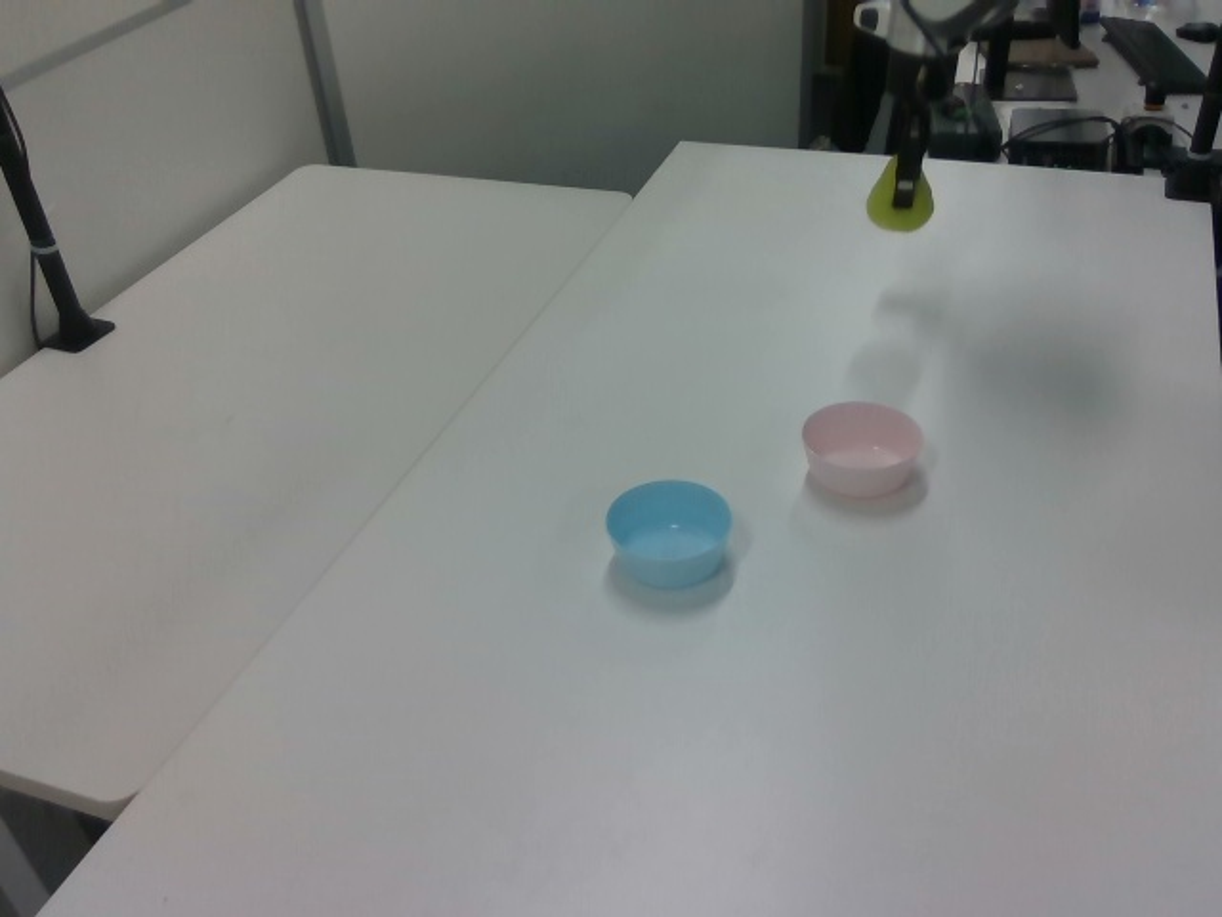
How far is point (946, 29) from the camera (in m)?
1.110
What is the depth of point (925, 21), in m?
1.115
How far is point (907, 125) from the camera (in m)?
1.289
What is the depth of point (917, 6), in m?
1.109
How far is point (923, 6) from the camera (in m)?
1.103
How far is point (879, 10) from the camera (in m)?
1.264
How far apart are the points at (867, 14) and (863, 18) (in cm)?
0.8
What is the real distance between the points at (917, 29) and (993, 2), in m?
0.166
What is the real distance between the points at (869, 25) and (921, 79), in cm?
8.8
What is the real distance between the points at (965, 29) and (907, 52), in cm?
15.8
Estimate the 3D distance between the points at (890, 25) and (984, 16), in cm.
17.8
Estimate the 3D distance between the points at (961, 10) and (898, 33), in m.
0.162
